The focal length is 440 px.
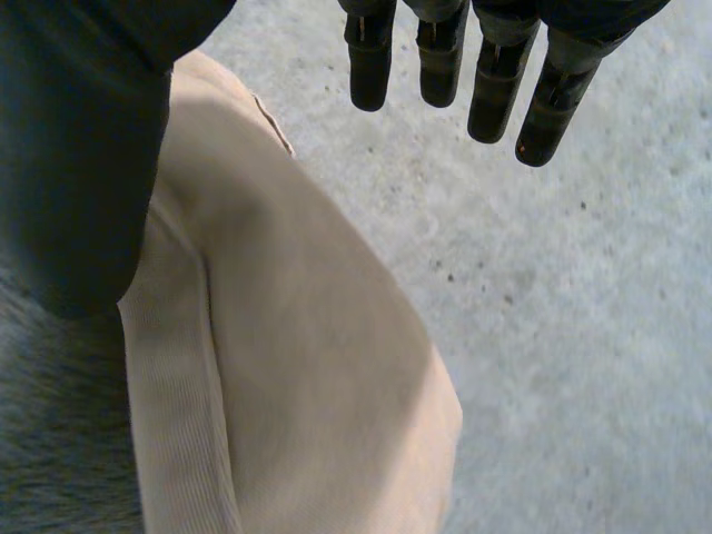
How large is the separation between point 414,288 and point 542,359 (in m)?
0.176

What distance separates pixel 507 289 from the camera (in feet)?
1.754

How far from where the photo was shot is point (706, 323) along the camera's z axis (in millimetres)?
502

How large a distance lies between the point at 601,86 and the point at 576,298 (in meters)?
0.256

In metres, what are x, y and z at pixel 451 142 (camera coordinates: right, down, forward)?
(0.123, -0.150, 0.544)

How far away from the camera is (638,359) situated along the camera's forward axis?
513 mm

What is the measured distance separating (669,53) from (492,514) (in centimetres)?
59.2

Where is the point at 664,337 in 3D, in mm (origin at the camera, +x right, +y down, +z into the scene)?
(367, 87, 509)

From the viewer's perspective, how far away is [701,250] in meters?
0.504

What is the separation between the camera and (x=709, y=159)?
1.649 feet

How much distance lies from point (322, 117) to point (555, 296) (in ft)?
1.205

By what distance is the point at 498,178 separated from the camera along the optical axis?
0.536 metres

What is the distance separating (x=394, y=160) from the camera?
554 millimetres

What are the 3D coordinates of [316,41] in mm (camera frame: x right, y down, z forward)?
(-46, -289, 568)

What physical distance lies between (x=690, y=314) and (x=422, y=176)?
13.86 inches

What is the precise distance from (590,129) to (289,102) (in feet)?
1.227

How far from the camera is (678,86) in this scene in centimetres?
50.8

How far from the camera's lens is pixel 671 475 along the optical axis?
50.8 cm
